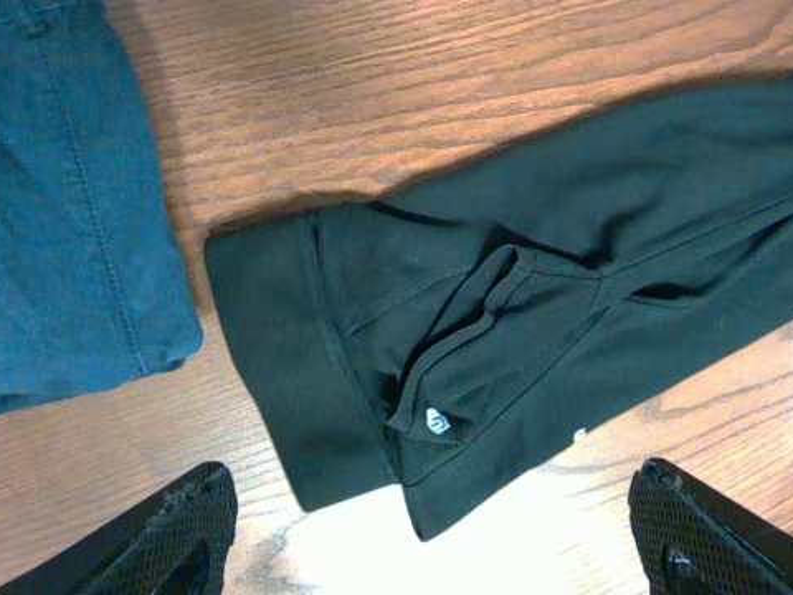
Input: What is the lateral distance, with direction, from the gripper tips to the black fabric at x=499, y=303? Answer in metres. Roughly is fine. Just the number. Use signs: + is right.
Output: 0.04
Input: How far does the hand have to reach forward to get level with the black fabric at x=499, y=303? Answer in metres. Roughly is fine. Just the number.
Output: 0.26
